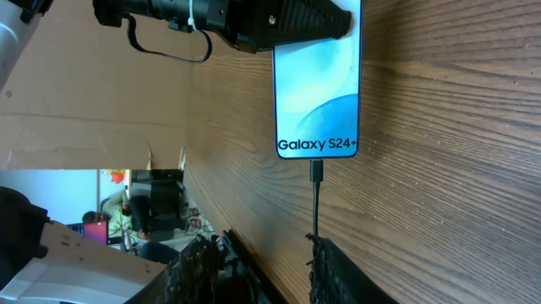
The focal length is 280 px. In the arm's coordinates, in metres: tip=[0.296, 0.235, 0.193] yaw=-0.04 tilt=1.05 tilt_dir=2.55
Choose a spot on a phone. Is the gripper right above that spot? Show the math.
Phone: pixel (316, 66)
Going straight down, the gripper lands at: (489, 203)
Offset right in the image ≈ -0.087 m
Offset up in the image ≈ 0.112 m
Image right, in the arm's axes = (cos(yaw), sin(yaw)) = (cos(-0.04), sin(-0.04)) = (0.999, -0.040)
Image up, in the arm's axes = (-sin(yaw), cos(yaw)) = (0.040, 0.999)
Move = offset right × image right + offset up × image up = -0.087 × (0.999, -0.040) + 0.112 × (0.040, 0.999) = (-0.082, 0.115) m
Target = tip + move = (0.296, 0.235) + (-0.082, 0.115) = (0.214, 0.350) m
Length of the move = √((-0.082)² + 0.115²) = 0.141 m
Lined up (within 0.02 m)? 0.141 ≥ 0.02, so no
